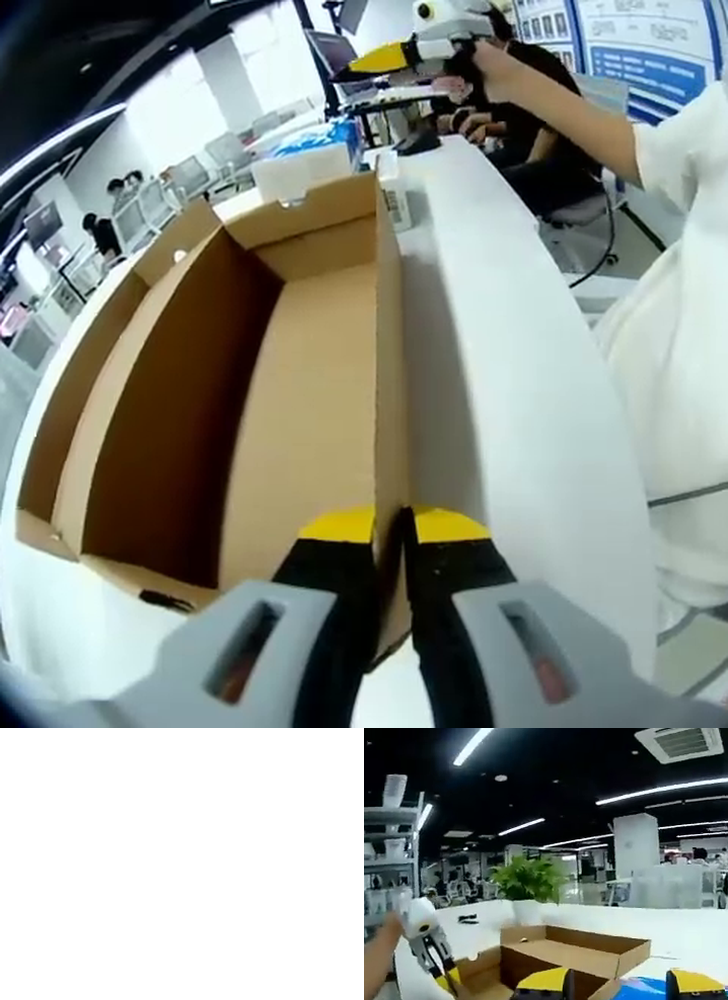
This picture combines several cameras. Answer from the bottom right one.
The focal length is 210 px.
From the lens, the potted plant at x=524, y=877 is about 1.0 m away.
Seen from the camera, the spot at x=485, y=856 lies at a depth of 6.1 m.
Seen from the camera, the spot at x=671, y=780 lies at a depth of 3.2 m.
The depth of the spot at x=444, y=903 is 5.1 m.
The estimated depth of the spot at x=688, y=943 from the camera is 0.5 m.
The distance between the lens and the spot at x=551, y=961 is 0.4 m.
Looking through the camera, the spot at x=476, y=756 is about 2.8 m away.
